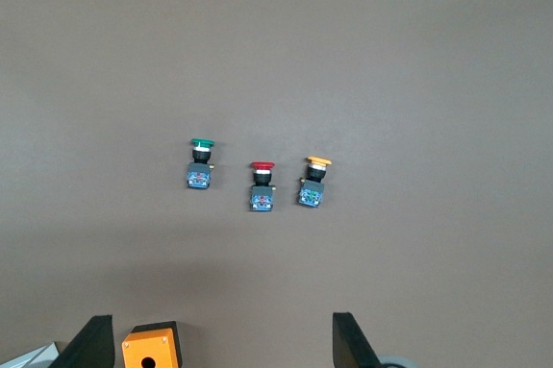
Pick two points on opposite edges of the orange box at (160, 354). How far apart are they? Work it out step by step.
Real span ≈ 8.4 cm
Edges: (124, 360), (180, 352)
Apparent span = √((180 − 124)² + (360 − 352)²) = 57 px
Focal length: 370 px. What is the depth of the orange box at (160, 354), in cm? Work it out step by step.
Distance from the camera = focal length × real span / apparent span = 370 × 8.4 / 57 = 54.5 cm
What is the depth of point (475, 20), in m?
0.597
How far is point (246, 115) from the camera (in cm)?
61.0
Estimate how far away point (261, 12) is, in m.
0.604
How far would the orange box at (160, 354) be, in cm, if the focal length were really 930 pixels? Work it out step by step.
Distance from the camera = focal length × real span / apparent span = 930 × 8.4 / 57 = 137.1 cm
